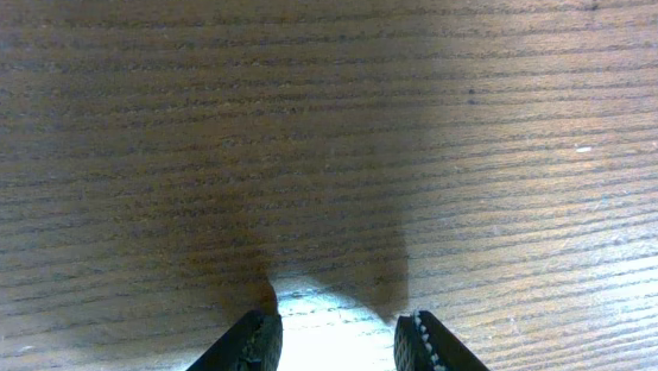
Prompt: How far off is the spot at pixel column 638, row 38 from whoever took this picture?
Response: About 0.099 m

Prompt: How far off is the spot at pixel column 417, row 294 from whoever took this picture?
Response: About 0.103 m

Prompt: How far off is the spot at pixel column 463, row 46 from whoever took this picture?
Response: About 0.091 m

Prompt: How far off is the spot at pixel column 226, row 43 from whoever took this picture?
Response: About 0.080 m

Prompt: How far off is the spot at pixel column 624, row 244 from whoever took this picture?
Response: About 0.114 m

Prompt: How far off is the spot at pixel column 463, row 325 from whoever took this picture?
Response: About 0.109 m

